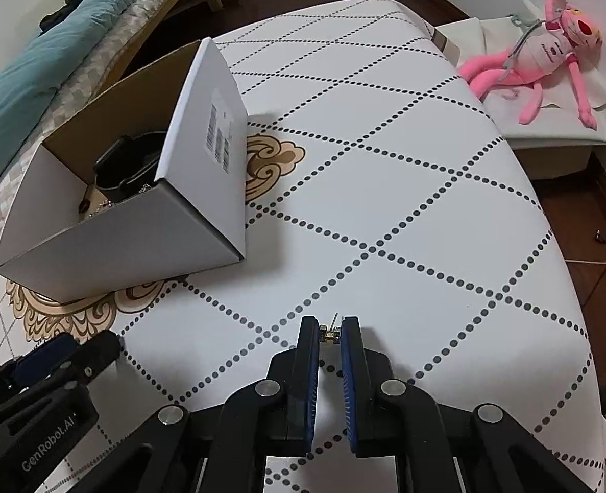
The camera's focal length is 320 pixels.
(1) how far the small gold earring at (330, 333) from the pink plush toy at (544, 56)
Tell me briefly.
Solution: It's about 667 millimeters.
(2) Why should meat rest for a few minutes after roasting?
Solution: Resting lets the juices settle back into the meat, so less runs out when it's cut.
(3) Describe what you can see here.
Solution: My black gripper is holding a tiny gold-coloured item over a white surface with a dotted diamond pattern, with an open cardboard box on the left and a pink plush toy in the background.
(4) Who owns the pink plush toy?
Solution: I can't tell from the photo.
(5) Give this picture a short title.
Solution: Gripper Holding a Tiny Gold Item
